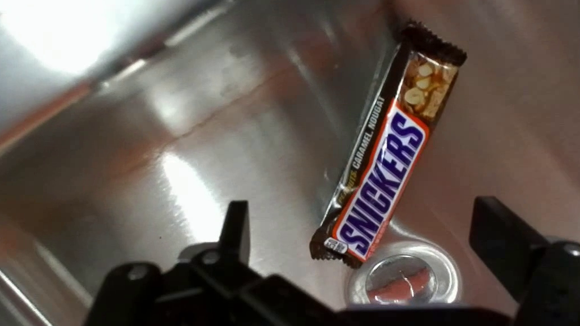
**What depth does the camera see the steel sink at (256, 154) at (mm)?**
226

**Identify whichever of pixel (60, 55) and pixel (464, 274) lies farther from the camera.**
pixel (464, 274)

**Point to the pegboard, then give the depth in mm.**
Not in the image

